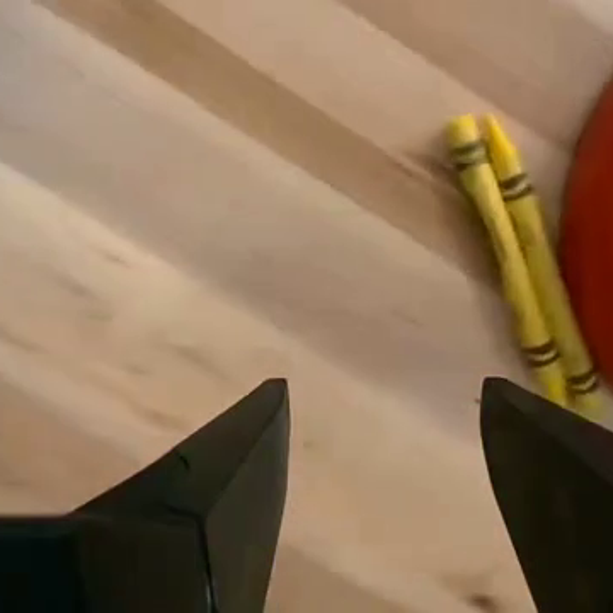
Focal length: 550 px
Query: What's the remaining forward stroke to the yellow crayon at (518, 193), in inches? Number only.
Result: 2.7
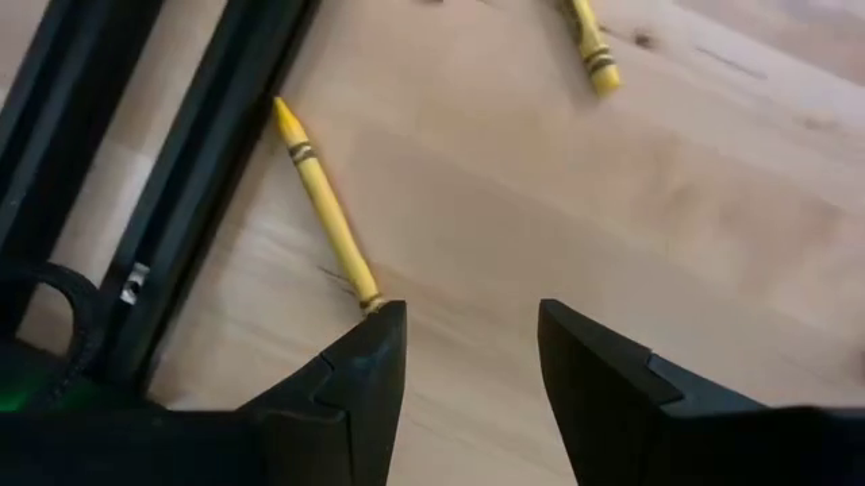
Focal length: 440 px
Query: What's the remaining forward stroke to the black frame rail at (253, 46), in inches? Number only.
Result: 2.8
